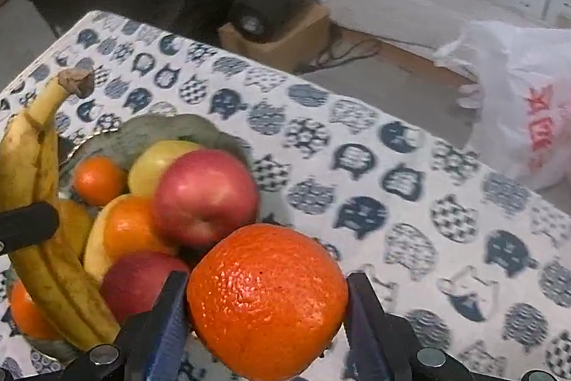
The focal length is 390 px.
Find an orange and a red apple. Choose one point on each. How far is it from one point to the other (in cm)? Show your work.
Orange: at (267, 301), depth ≈ 9.6 cm
Red apple: at (207, 197), depth ≈ 25.1 cm
Gap across the image ≈ 4.4 cm
Depth gap = 25.1 − 9.6 = 15.5 cm
Straight-line distance = √(gap across the image² + depth gap²) = √(4.4² + 15.5²) = 16.1 cm
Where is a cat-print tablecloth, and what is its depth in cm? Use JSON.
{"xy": [472, 282], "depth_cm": 25.4}
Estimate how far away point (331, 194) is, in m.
0.313
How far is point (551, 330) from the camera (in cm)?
22.1
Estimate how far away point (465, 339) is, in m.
0.236
